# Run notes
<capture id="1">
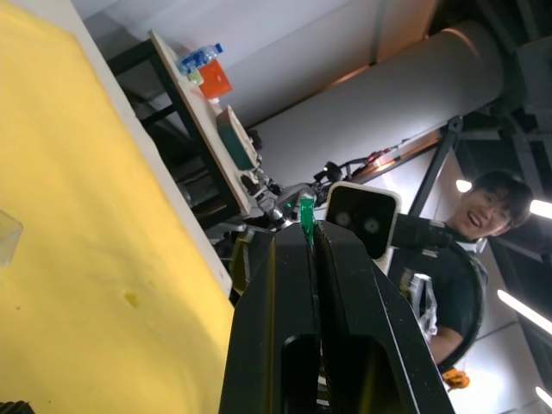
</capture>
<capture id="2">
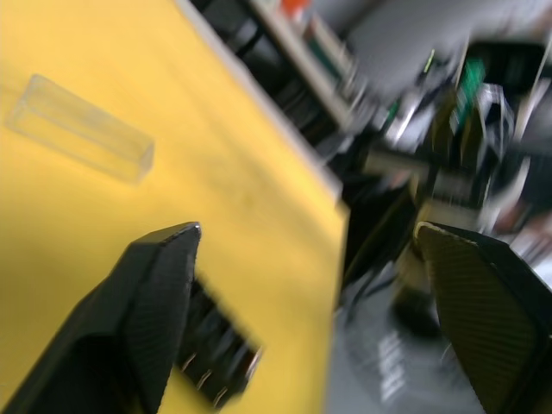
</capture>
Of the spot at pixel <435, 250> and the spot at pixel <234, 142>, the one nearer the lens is the spot at pixel <435, 250>.
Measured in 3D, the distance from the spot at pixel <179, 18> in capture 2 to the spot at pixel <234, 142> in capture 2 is 27.5 cm.
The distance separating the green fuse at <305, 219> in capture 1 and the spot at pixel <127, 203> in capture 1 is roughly 35.7 cm.
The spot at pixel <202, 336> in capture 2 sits 20.2 cm from the camera.
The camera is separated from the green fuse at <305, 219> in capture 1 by 9.7 cm.
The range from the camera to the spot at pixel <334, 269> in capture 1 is 7.0 cm.
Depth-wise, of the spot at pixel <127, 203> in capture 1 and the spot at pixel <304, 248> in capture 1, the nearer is the spot at pixel <304, 248> in capture 1.
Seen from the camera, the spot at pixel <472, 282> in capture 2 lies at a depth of 7.3 cm.
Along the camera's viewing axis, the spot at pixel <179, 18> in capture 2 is 54.7 cm out.
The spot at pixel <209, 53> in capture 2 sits 56.0 cm from the camera.
